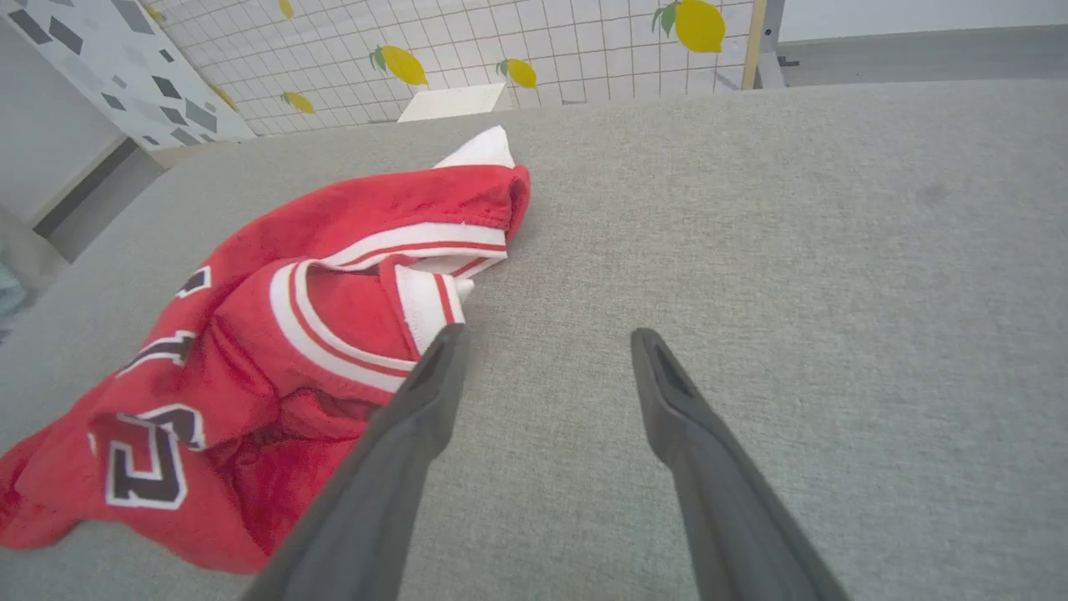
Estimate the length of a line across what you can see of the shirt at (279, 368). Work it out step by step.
Real span ~ 26.8 cm
Edge pixels: (121, 522), (507, 149)
Span in the image = sqrt((507 - 121)**2 + (522 - 149)**2) = 537 px
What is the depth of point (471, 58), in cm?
81.7
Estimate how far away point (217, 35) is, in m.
0.895
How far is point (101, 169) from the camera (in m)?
1.509
